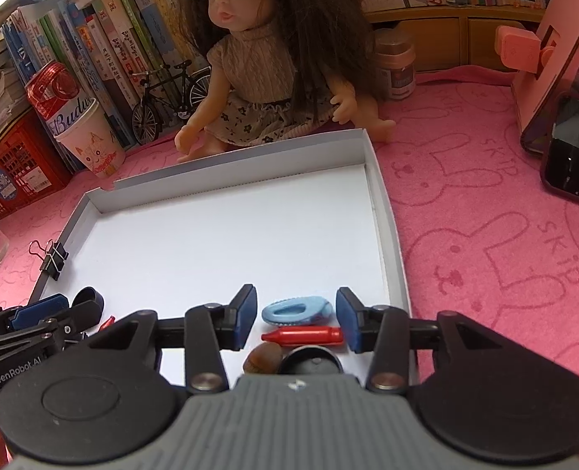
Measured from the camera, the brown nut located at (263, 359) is 6.0 inches away.
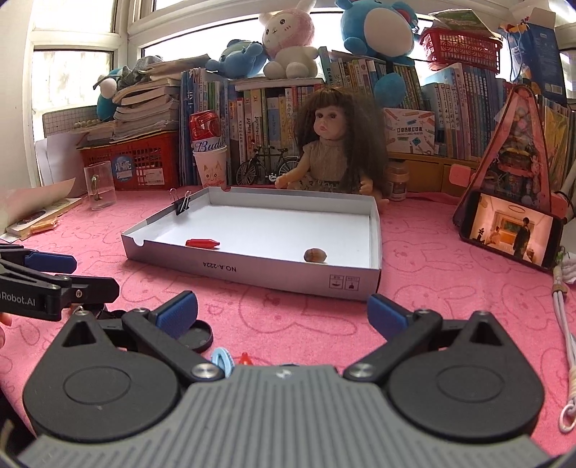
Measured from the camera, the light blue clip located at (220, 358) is 6.7 inches away.
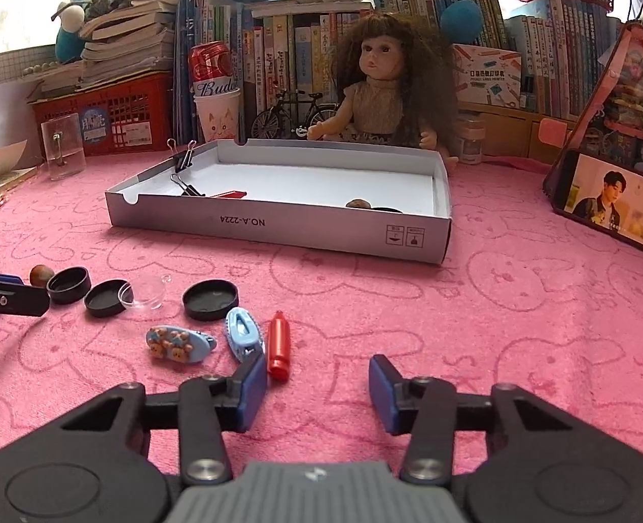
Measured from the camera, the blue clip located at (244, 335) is 7.2 inches away.
